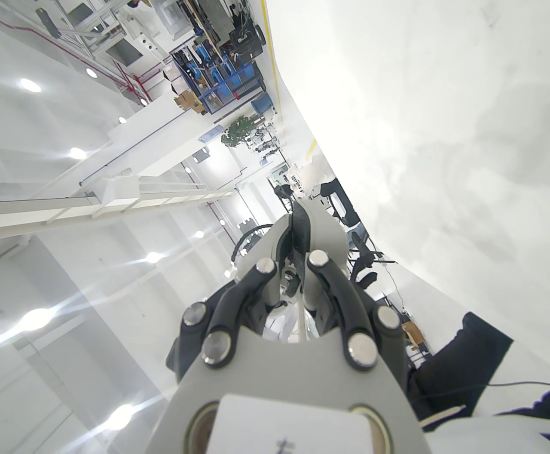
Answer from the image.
Could you estimate how far the point at 97,337 is from the camera?
=> about 346 cm
Can you tell if the point at 135,434 is closer to the camera than the point at 340,157?
=> no
Of the point at 452,128 and the point at 172,294, which one is farther from the camera?
=> the point at 172,294
Please report the distance between the lens and the point at 258,78.
=> about 427 cm
I'd like the distance from the camera to the point at 155,377.
=> about 367 cm
Could you tell me how far apart the point at 172,294 and the point at 340,157 really are?
=> about 552 cm
